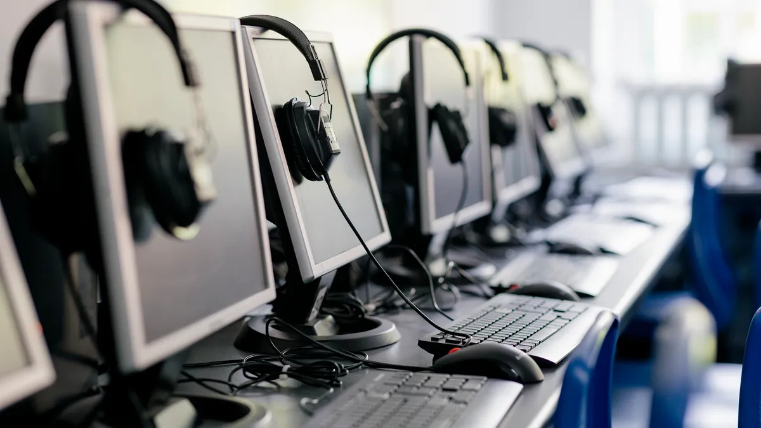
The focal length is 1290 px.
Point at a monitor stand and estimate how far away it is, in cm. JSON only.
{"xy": [312, 323], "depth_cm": 163.2}
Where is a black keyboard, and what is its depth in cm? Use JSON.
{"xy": [419, 402], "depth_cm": 137.1}
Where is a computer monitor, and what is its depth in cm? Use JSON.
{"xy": [309, 198], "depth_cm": 158.2}
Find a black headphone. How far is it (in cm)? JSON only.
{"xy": [300, 114], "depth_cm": 155.4}
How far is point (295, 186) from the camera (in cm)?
155.7
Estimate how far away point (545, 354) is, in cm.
152.0
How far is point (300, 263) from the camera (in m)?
1.537
